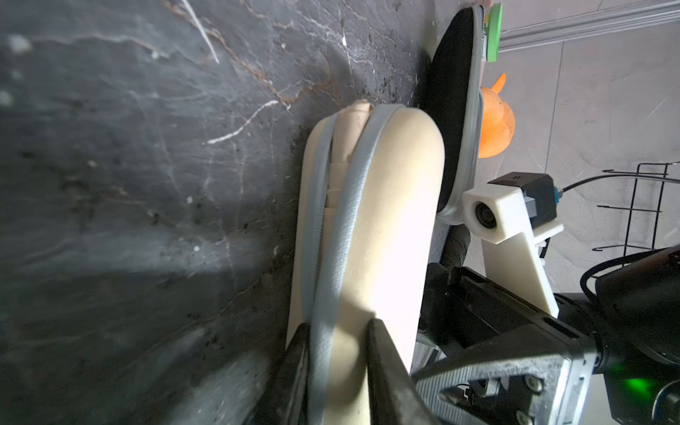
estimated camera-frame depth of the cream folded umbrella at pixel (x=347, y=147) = 0.088 m.
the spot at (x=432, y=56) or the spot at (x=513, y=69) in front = The spot at (x=432, y=56).
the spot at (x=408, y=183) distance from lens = 0.087 m.
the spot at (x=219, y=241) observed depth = 0.079 m.
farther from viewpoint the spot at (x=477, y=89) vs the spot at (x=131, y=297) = The spot at (x=477, y=89).
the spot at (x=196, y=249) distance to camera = 0.073 m.
